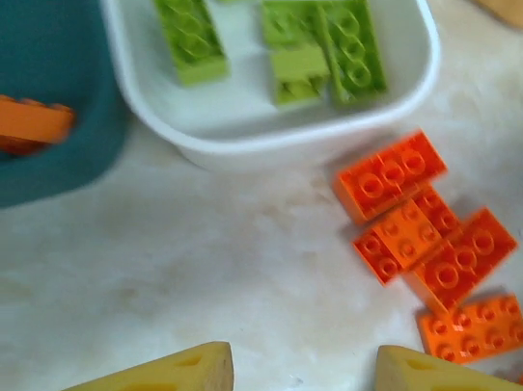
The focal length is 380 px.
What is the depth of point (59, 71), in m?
0.238
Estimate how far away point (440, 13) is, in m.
0.287
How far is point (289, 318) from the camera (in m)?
0.224
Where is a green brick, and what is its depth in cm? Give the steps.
Pixel: (196, 47)
Edge pixels: (167, 39), (213, 24)
Size in the image = sqrt((213 - 167)^2 + (39 - 24)^2) = 48 px
Physical size: about 3.0 cm
Distance from the camera = focal length * physical size / size in the image = 380 * 3.0 / 48 = 23.8 cm
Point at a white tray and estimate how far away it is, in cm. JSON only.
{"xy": [226, 124], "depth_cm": 24.3}
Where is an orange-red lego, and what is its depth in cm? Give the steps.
Pixel: (487, 328)
Edge pixels: (467, 305), (481, 358)
Size in the image = sqrt((481 - 467)^2 + (358 - 305)^2) = 55 px
Physical size: about 3.1 cm
Distance from the camera = focal length * physical size / size in the image = 380 * 3.1 / 55 = 21.4 cm
